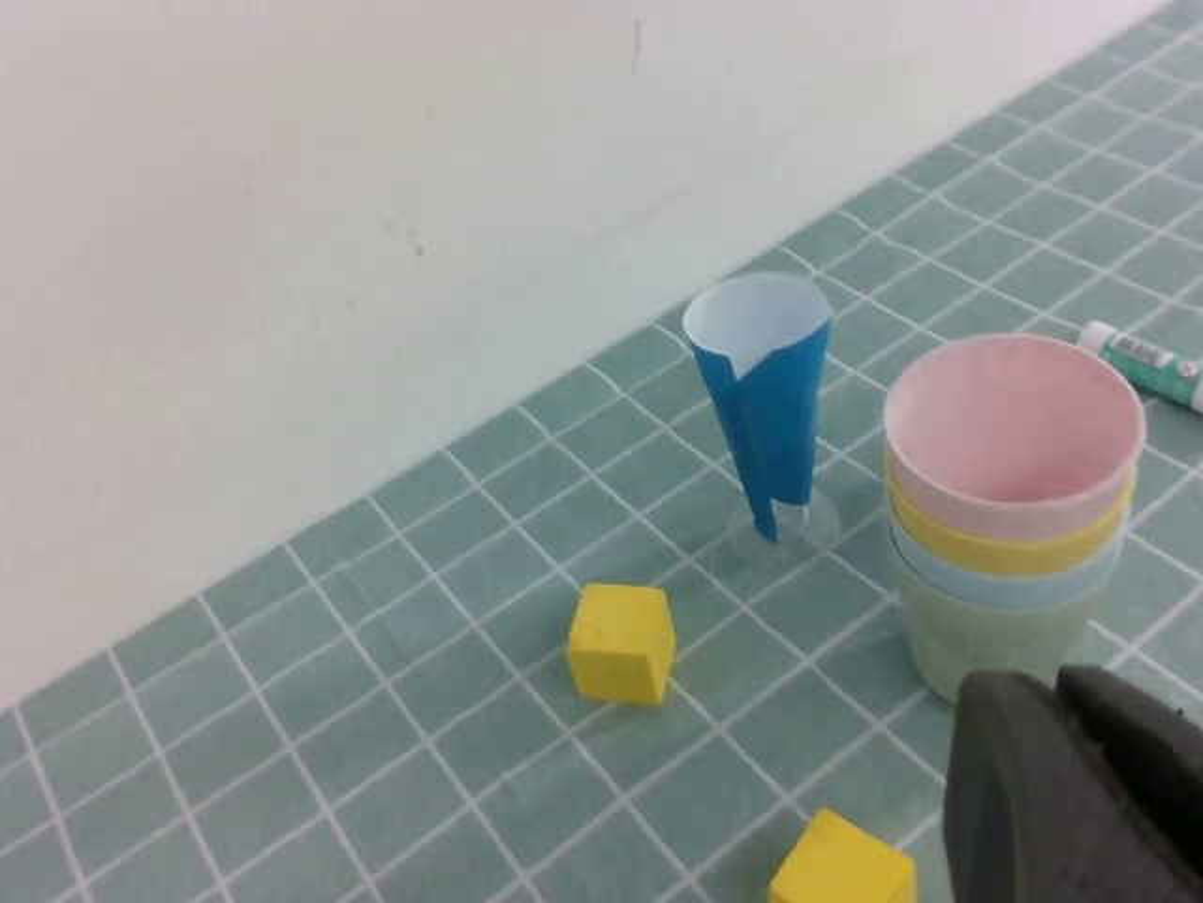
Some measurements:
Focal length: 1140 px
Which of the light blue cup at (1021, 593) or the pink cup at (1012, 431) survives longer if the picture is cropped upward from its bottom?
the pink cup
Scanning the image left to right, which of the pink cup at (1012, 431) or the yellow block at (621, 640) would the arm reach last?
the pink cup
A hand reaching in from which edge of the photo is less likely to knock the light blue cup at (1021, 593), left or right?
left
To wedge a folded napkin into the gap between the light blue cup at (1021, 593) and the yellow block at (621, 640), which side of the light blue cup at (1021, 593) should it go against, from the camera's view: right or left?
left
